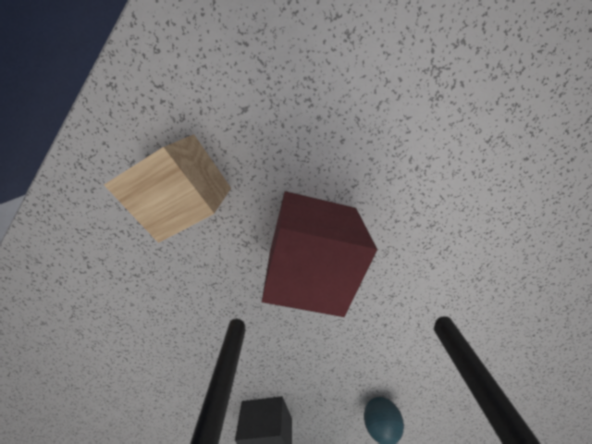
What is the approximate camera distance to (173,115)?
5.86 inches

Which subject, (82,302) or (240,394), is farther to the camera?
(240,394)

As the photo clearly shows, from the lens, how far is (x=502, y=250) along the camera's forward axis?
0.638ft

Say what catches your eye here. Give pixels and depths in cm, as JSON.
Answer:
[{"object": "block", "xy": [317, 255], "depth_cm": 13.2}, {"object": "cube", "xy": [171, 188], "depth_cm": 12.8}, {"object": "ball", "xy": [383, 421], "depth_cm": 26.0}]

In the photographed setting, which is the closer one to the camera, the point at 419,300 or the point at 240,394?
the point at 419,300

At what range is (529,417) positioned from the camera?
315mm

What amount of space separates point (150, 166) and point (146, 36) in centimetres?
7.1

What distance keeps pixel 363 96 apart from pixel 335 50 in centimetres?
2.9

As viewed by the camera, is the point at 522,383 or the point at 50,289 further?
the point at 522,383

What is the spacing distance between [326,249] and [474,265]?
5.87 inches

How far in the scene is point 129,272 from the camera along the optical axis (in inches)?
8.08

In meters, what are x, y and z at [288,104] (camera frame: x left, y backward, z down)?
(0.005, -0.146, -0.069)

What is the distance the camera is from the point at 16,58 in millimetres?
494

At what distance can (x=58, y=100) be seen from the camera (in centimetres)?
66.6

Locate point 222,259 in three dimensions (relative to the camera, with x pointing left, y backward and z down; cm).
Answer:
(5.9, -19.9, 3.0)

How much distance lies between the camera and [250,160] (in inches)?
6.36

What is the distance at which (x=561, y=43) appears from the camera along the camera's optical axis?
13.2 cm

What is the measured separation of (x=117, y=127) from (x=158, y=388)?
0.287 m
